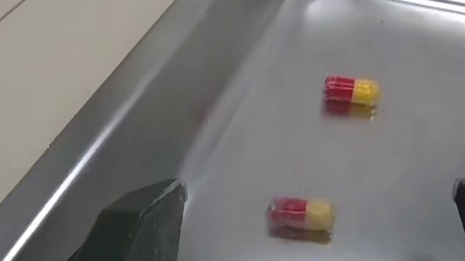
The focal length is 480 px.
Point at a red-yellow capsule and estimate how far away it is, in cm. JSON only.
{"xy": [288, 213], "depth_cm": 11.8}
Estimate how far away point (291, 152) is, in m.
0.142
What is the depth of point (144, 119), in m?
0.127
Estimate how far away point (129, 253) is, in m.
0.067
